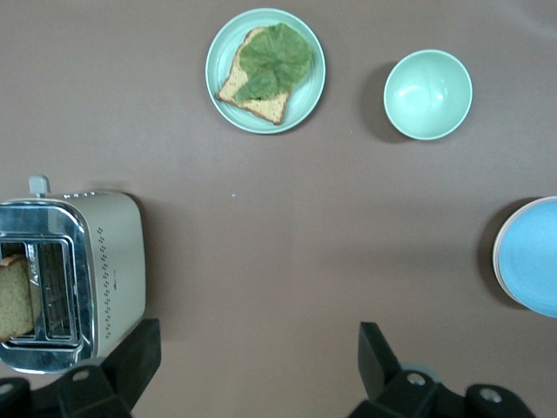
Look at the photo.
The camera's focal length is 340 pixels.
### 3 in wide hole, the blue plate near (306, 93) pass or not
Return a boolean.
false

### Could you check which is nearer to the camera, the blue plate near (306, 93) or the toaster near (80, 239)?
the toaster

